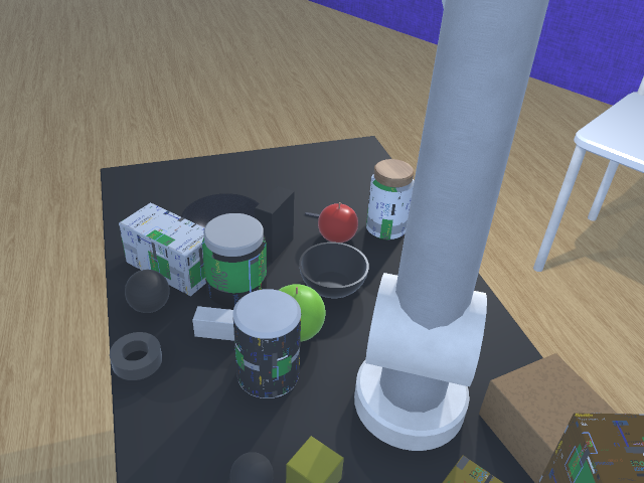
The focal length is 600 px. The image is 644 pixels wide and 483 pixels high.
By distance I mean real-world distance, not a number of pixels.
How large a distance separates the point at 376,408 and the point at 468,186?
0.920ft

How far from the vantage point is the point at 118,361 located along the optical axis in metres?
0.704

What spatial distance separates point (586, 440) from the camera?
1.256ft

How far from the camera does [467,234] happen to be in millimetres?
519

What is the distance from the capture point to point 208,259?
0.763 meters

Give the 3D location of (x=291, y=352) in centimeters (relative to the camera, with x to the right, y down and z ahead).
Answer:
(-3.4, 12.2, 66.1)

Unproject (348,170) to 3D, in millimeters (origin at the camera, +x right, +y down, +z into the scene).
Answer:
(48, -128, 1089)

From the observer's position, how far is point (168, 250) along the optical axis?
2.590 ft

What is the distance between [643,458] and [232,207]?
0.692m

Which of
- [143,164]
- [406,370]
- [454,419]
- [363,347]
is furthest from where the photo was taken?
[143,164]

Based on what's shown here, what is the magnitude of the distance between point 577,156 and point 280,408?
4.077ft

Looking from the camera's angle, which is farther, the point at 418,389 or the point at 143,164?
the point at 143,164

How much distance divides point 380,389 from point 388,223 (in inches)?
12.14

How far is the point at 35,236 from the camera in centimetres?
188.3

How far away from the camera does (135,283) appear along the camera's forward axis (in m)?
0.760

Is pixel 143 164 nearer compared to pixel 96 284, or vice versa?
pixel 143 164

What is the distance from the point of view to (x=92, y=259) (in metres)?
1.814

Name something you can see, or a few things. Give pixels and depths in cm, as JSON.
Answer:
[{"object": "can", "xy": [267, 342], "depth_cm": 63.2}, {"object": "box", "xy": [165, 247], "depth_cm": 79.0}]
